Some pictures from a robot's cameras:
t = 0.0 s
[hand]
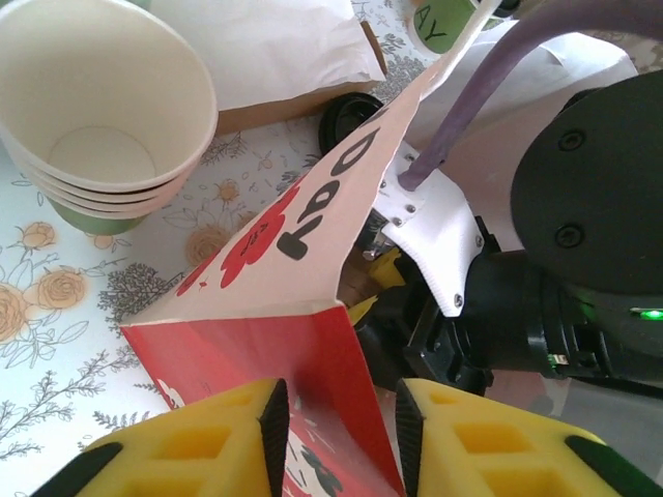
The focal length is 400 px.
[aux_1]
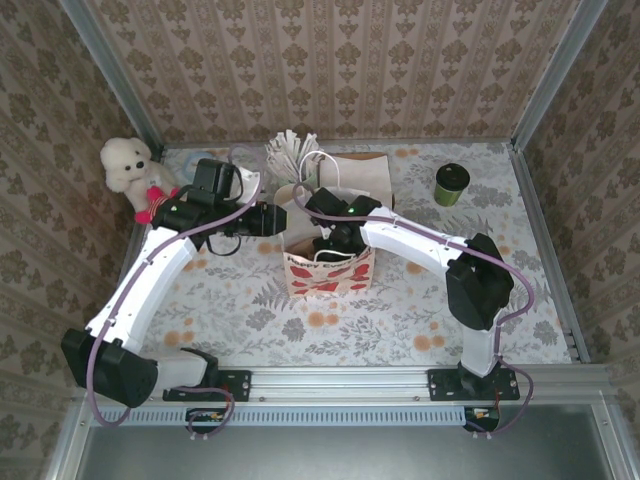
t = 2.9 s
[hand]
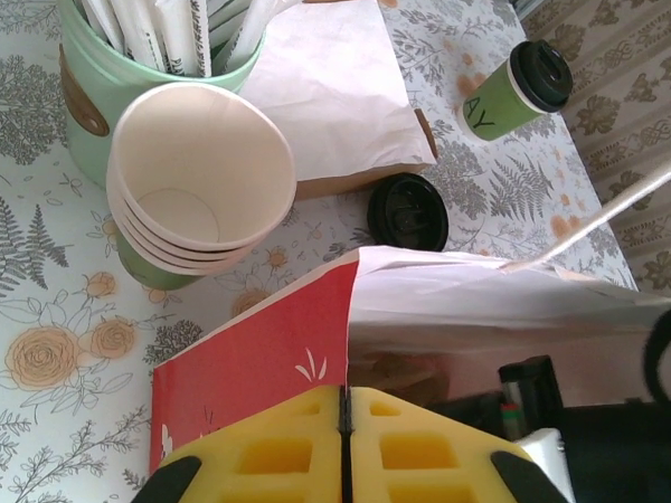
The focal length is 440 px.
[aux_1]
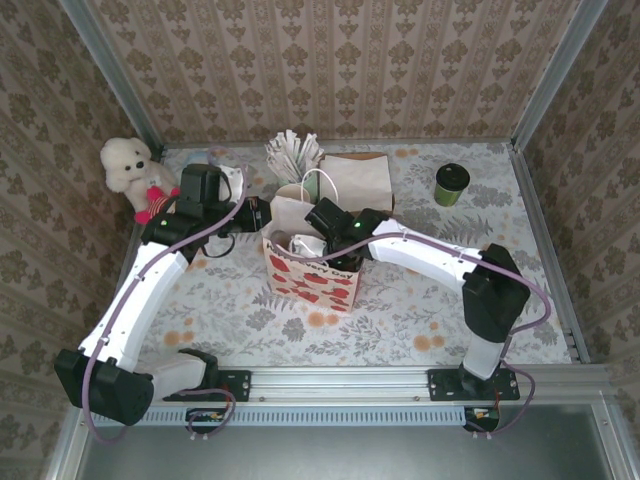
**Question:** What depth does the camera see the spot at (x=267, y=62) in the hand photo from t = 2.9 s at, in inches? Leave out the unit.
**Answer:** 15.5

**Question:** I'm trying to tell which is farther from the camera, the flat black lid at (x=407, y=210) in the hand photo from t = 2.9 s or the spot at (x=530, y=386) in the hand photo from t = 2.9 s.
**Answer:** flat black lid at (x=407, y=210) in the hand photo from t = 2.9 s

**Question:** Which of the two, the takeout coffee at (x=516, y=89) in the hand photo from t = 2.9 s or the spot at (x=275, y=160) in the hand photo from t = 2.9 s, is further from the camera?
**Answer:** takeout coffee at (x=516, y=89) in the hand photo from t = 2.9 s

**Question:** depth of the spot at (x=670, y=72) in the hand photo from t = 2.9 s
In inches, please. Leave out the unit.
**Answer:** 25.1

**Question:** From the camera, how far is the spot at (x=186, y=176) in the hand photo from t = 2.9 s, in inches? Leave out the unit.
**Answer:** 11.2

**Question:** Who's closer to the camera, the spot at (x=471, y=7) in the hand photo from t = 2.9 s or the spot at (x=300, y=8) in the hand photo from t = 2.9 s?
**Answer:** spot at (x=300, y=8) in the hand photo from t = 2.9 s

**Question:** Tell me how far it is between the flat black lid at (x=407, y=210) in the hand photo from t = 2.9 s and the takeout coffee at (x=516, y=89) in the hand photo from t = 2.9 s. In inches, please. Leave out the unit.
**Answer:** 7.5

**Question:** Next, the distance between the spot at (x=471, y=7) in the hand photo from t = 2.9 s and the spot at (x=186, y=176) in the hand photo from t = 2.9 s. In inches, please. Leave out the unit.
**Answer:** 23.8

